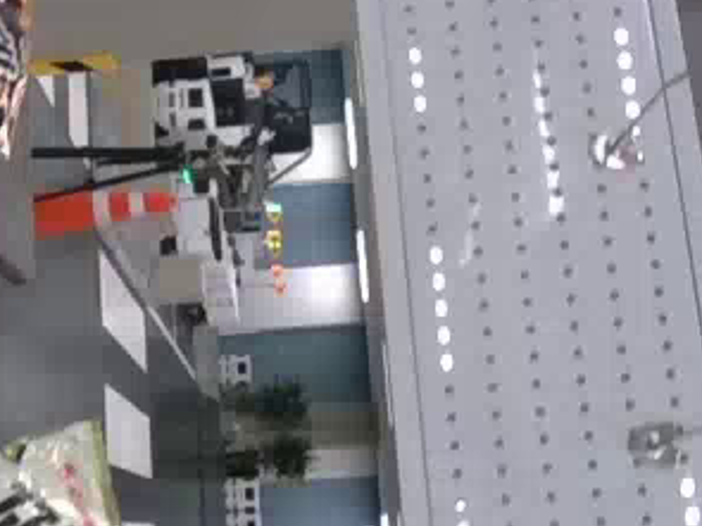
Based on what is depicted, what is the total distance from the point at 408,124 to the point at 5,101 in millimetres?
247

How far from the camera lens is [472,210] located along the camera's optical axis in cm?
58.0

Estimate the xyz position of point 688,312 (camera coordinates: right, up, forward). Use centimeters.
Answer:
(19.2, -3.1, 57.3)

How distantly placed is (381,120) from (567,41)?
4.93 inches

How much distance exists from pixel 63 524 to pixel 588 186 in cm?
36.4

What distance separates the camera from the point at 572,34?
0.619 m

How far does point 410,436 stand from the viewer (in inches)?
21.28

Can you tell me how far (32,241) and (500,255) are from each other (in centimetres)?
130.8

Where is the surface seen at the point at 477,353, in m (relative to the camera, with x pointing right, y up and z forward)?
(0.071, -0.053, 0.557)

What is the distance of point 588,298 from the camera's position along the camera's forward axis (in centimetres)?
57.0

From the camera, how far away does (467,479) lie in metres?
0.536

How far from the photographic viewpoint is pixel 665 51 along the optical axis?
0.622 metres

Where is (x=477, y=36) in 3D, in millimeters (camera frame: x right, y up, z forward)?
(75, 138, 614)

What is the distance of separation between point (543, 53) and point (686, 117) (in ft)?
0.303

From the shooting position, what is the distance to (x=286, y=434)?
6.952 m

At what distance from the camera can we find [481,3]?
24.46 inches

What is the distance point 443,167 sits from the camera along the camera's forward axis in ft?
1.926
